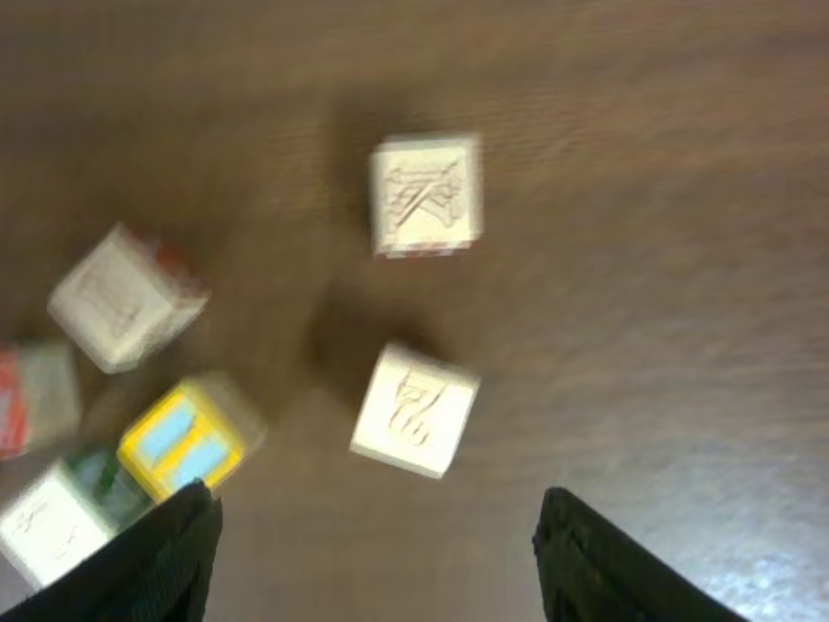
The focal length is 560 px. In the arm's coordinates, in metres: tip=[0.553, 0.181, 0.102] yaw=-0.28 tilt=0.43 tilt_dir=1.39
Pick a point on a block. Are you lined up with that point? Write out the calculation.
Block: at (422, 391)
Spot straight below the gripper: (385, 425)
Gap right in the image ≈ 0.012 m
Gap up in the image ≈ 0.011 m
Image right, in the arm's axes = (cos(yaw), sin(yaw)) = (cos(-0.28), sin(-0.28)) = (0.961, -0.276)
Image up, in the arm's axes = (-sin(yaw), cos(yaw)) = (0.276, 0.961)
Move = gap right · image right + gap up · image up = 0.012 · (0.961, -0.276) + 0.011 · (0.276, 0.961) = (0.015, 0.007) m
New position = tip + move = (0.553, 0.181) + (0.015, 0.007) = (0.568, 0.188) m
Length of the move = √(0.015² + 0.007²) = 0.017 m
Lined up (within 0.02 m)? 0.017 < 0.02, so yes
